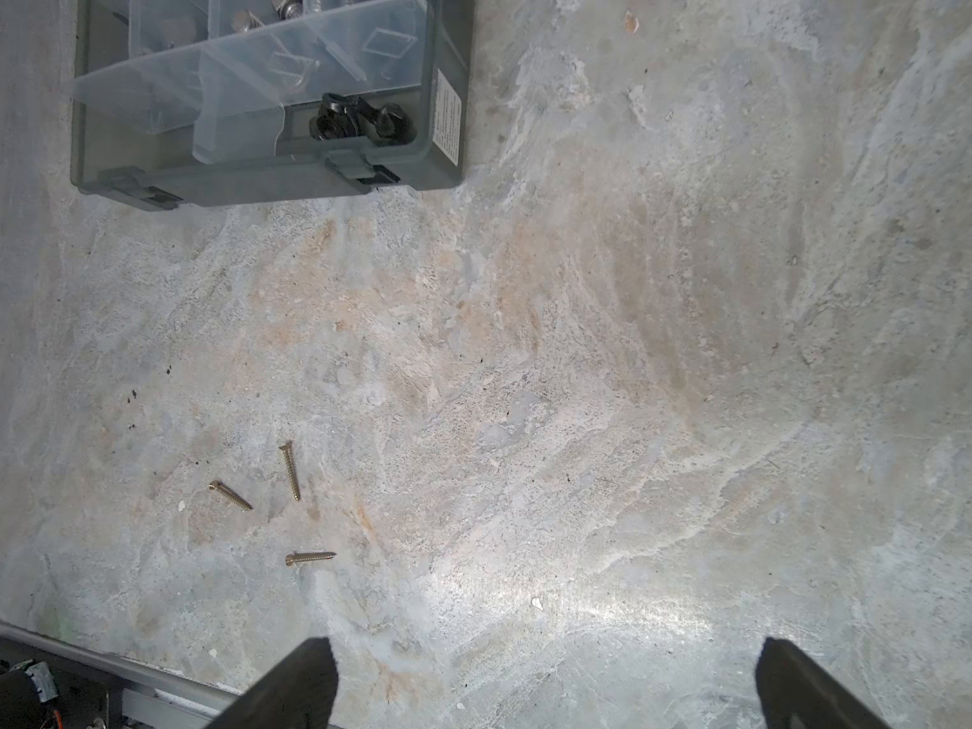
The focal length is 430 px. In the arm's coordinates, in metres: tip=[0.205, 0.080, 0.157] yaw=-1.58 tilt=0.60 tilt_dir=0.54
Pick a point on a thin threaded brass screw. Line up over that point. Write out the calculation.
Thin threaded brass screw: at (218, 487)
Spot straight below the gripper: (631, 525)
Offset right in the picture ≈ -0.314 m
Offset up in the picture ≈ 0.008 m
Picture right, in the arm's axes = (cos(yaw), sin(yaw)) = (cos(-1.58), sin(-1.58)) = (-0.009, -1.000)
Picture up, in the arm's axes = (-sin(yaw), cos(yaw)) = (1.000, -0.009)
Move = offset right × picture right + offset up × picture up = -0.314 × (-0.009, -1.000) + 0.008 × (1.000, -0.009) = (0.011, 0.314) m
New position = tip + move = (0.205, 0.080) + (0.011, 0.314) = (0.216, 0.394) m
Length of the move = √(0.011² + 0.314²) = 0.314 m
Lined up before the move (within 0.02 m)? 0.314 ≥ 0.02, so no
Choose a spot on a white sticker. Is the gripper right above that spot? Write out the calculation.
White sticker: at (446, 135)
Spot straight below the gripper: (631, 525)
Offset right in the picture ≈ -0.094 m
Offset up in the picture ≈ 0.199 m
Picture right, in the arm's axes = (cos(yaw), sin(yaw)) = (cos(-1.58), sin(-1.58)) = (-0.009, -1.000)
Picture up, in the arm's axes = (-sin(yaw), cos(yaw)) = (1.000, -0.009)
Move = offset right × picture right + offset up × picture up = -0.094 × (-0.009, -1.000) + 0.199 × (1.000, -0.009) = (0.200, 0.092) m
New position = tip + move = (0.205, 0.080) + (0.200, 0.092) = (0.405, 0.172) m
Length of the move = √(0.200² + 0.092²) = 0.220 m
Lined up (within 0.02 m)? 0.220 ≥ 0.02, so no
